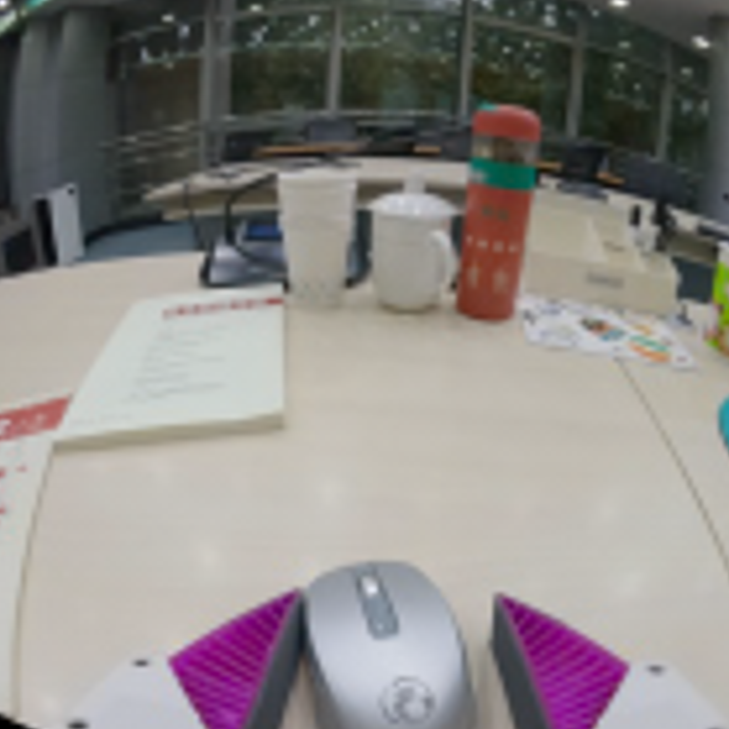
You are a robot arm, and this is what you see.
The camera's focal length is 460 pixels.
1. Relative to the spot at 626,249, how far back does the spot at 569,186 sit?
Behind the spot at 626,249, at a greater camera distance, sits the spot at 569,186, by 0.961 m.
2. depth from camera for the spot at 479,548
The depth at the spot at 479,548 is 0.220 m.
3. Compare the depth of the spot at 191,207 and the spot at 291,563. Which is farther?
Ranking the spot at 191,207 and the spot at 291,563 by depth, the farther comes out as the spot at 191,207.
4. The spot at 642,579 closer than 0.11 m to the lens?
no
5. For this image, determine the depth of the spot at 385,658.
Judging by eye, the spot at 385,658 is 0.124 m from the camera.
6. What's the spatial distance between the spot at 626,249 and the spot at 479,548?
The vector from the spot at 626,249 to the spot at 479,548 has a length of 0.509 m.
